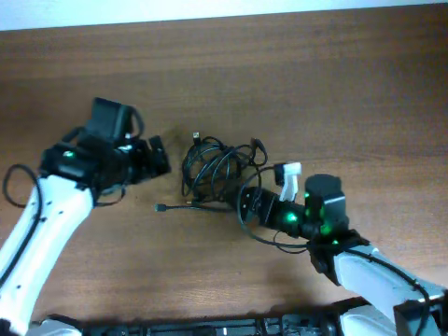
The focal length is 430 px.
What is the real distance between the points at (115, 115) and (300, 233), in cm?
39.4
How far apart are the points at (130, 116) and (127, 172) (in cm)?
9.4
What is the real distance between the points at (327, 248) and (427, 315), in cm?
22.1
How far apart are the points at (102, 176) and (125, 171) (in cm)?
12.2
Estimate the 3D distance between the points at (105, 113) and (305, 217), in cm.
40.3
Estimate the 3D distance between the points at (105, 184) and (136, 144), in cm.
16.3
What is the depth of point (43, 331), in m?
0.603
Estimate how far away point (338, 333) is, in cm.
69.6
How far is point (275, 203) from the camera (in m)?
0.769
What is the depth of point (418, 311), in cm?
45.2
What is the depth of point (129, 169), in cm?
66.2
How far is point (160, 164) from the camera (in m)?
0.703
